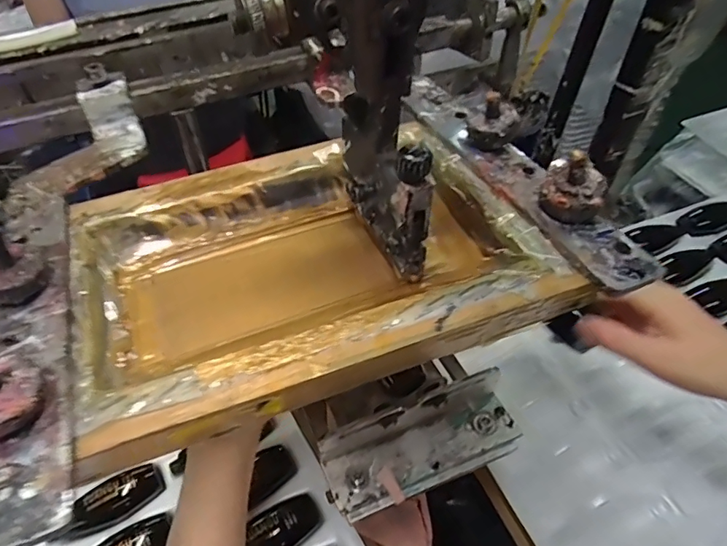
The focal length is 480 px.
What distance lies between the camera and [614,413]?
506 millimetres

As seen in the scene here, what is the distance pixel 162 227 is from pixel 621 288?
239 millimetres

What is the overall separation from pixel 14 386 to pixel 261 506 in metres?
0.32

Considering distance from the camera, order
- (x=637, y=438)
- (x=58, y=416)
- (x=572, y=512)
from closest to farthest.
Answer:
(x=58, y=416) → (x=572, y=512) → (x=637, y=438)

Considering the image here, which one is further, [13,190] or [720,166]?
[720,166]

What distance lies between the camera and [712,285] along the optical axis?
0.62 metres

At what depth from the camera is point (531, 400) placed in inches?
20.22

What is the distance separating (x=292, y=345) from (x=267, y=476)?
29.3 cm

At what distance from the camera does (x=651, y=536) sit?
43.6 cm

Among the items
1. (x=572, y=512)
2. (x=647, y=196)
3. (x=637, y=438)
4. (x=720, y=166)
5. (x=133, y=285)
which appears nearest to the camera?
(x=133, y=285)

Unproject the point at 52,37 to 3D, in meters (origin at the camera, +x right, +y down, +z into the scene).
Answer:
(-0.224, -0.169, 0.328)

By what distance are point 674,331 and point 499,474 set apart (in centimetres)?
20.8

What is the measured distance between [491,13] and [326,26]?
0.756 ft

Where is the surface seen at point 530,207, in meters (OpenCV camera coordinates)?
(0.087, -0.034, 0.262)

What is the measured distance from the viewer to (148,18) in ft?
1.16

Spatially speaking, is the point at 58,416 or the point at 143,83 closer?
the point at 58,416

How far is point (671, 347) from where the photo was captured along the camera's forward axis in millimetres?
319

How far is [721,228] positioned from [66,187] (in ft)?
2.56

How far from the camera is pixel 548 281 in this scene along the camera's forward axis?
0.23 meters

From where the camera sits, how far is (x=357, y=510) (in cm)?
31.6

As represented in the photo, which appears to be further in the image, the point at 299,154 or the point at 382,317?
the point at 299,154

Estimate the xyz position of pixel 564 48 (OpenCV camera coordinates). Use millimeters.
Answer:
(250, -281, 629)

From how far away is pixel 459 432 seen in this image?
351 millimetres
